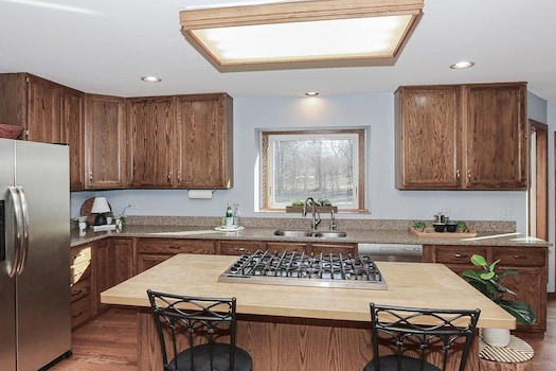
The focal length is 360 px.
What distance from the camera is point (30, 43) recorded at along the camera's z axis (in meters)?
2.60

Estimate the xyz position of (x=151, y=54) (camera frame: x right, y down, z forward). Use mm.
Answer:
(-938, -976, 2768)

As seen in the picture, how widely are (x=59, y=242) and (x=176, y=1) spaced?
6.54 feet

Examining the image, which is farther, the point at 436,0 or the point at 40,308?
the point at 40,308

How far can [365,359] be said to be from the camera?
5.80 ft

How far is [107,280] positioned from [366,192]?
9.61ft

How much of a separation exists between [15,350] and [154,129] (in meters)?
2.40

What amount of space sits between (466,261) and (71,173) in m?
3.90

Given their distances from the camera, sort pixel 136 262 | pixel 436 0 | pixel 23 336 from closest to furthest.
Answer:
pixel 436 0 < pixel 23 336 < pixel 136 262

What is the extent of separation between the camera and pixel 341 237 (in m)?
3.42

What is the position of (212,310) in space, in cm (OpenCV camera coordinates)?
(-29, 56, 161)

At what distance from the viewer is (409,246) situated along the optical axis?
3.22m

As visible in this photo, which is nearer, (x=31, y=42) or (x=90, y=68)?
(x=31, y=42)

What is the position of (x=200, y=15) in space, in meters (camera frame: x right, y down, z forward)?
(-0.34, -0.76, 1.64)

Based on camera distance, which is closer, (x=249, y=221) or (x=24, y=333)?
(x=24, y=333)

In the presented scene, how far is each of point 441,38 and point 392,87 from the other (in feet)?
4.21

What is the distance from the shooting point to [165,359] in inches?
63.7

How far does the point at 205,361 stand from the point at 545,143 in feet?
14.7

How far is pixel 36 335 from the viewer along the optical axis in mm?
2601

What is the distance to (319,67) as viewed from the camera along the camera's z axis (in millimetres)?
3011

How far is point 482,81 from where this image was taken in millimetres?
3310

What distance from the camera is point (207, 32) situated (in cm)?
174

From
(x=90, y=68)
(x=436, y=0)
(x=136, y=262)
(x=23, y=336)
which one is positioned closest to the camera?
(x=436, y=0)
